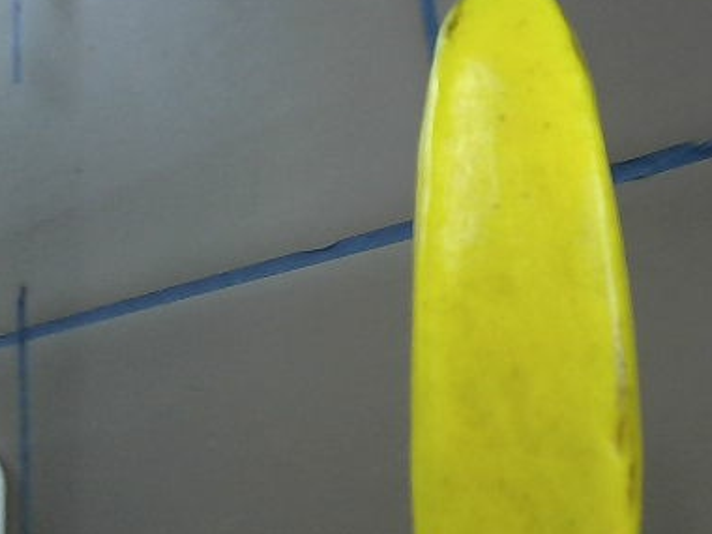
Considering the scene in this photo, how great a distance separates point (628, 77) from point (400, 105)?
13.4 centimetres

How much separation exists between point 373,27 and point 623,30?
0.15 metres

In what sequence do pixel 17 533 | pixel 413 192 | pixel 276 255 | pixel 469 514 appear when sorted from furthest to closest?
pixel 17 533, pixel 276 255, pixel 413 192, pixel 469 514

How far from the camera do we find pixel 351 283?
1.611ft

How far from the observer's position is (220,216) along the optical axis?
56.3 cm

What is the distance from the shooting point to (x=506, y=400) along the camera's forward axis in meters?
0.13

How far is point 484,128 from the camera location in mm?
143

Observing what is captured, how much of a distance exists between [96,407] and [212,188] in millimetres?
177

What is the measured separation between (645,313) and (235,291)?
26.4 cm

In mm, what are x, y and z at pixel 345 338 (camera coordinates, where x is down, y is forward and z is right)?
(39, 490, -5)

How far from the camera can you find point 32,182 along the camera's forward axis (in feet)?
2.29

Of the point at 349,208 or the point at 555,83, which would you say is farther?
the point at 349,208

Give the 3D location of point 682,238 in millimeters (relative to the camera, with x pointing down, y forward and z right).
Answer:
(-12, 373, 145)

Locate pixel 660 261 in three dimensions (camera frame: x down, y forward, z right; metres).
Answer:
(-0.002, 0.378, 0.136)

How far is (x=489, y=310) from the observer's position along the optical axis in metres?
0.13

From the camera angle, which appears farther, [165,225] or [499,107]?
[165,225]

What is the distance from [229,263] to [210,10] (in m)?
0.17

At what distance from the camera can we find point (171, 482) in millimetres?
571

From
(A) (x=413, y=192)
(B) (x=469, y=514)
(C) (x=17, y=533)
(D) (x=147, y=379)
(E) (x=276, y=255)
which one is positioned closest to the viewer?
(B) (x=469, y=514)

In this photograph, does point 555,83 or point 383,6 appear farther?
point 383,6

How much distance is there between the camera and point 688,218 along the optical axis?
371 mm

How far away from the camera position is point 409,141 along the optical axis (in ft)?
1.55
